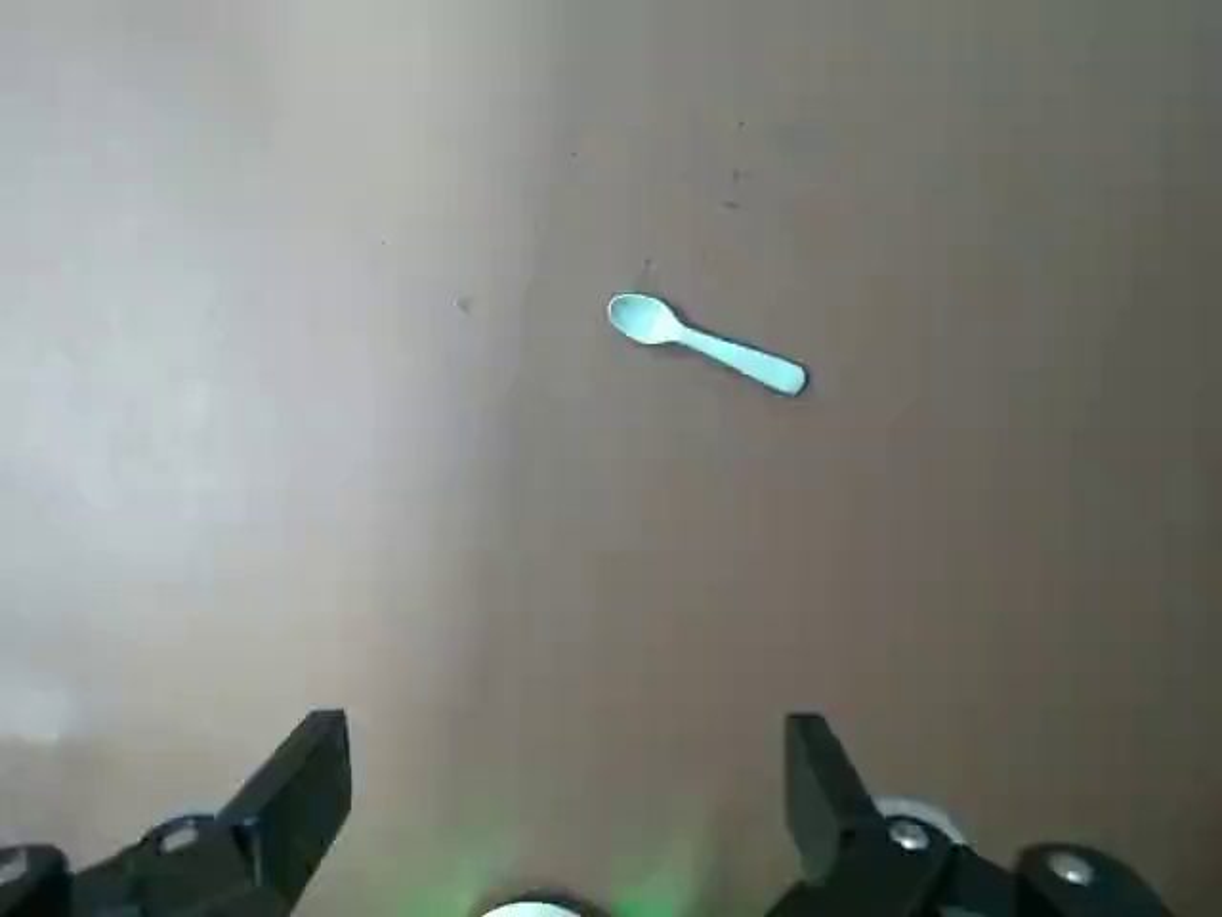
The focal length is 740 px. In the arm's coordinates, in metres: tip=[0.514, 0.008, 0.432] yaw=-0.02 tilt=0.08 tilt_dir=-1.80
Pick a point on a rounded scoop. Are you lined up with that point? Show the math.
Rounded scoop: pixel (642, 316)
Where the gripper would land: (613, 427)
Error right in the picture ≈ 0.023 m
Error up in the picture ≈ 0.085 m
Picture right, in the arm's axes = (cos(yaw), sin(yaw)) = (cos(-0.02), sin(-0.02)) = (1.000, -0.020)
Picture up, in the arm's axes = (-sin(yaw), cos(yaw)) = (0.020, 1.000)
Move = error right · picture right + error up · picture up = 0.023 · (1.000, -0.020) + 0.085 · (0.020, 1.000) = (0.025, 0.085) m
Target = tip + move = (0.514, 0.008) + (0.025, 0.085) = (0.539, 0.093) m
Distance to move = √(0.025² + 0.085²) = 0.089 m
Lined up (within 0.02 m)? 0.089 ≥ 0.02, so no
